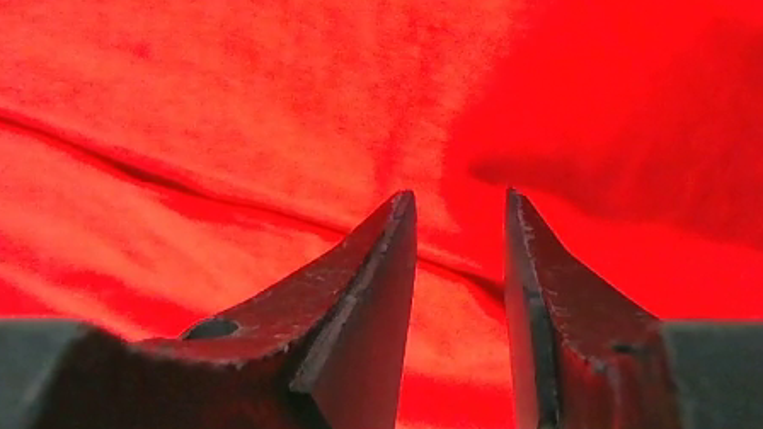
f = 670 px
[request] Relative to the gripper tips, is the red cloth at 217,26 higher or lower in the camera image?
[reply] higher
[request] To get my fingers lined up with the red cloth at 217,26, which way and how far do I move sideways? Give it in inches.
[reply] 2.4in to the left
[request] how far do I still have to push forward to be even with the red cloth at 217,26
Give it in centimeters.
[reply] 4.3cm
